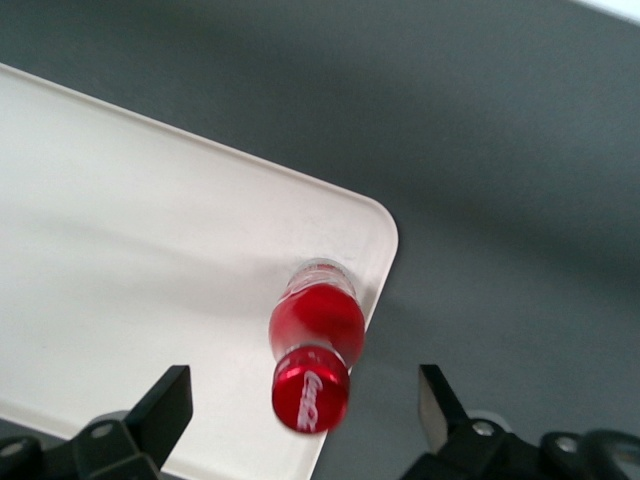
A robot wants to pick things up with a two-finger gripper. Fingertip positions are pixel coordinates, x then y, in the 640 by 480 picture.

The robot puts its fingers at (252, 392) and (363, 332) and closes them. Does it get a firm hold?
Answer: Yes

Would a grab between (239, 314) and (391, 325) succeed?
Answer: No

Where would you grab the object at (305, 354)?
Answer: [[252, 367], [369, 366]]

